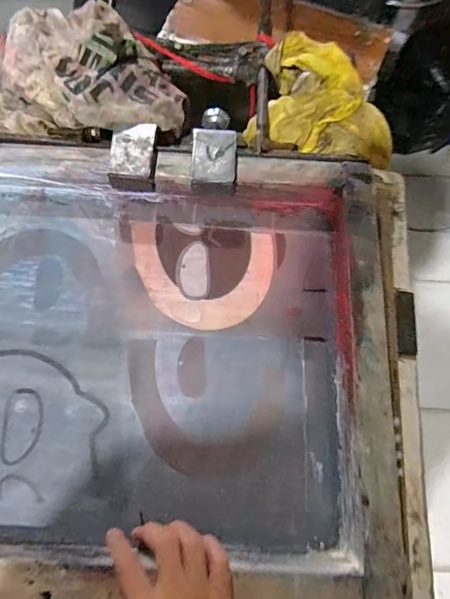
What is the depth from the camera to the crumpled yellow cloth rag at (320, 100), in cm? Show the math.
Edge pixels: (301, 32), (302, 154)
Real size parallel to the image plane ≈ 16.5 cm
Size in the image = √((302 − 301)² + (154 − 32)²) = 122 px
Focal length ≈ 410 px
Distance = focal length × real size ÷ size in the image = 410 × 16.5 ÷ 122 = 55.5 cm
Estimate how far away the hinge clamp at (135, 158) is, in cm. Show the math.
Edge pixels: (138, 124), (138, 191)
Real size parallel to the image plane ≈ 8.2 cm
Size in the image = 191 − 124 = 67 px
Distance = focal length × real size ÷ size in the image = 410 × 8.2 ÷ 67 = 50.2 cm
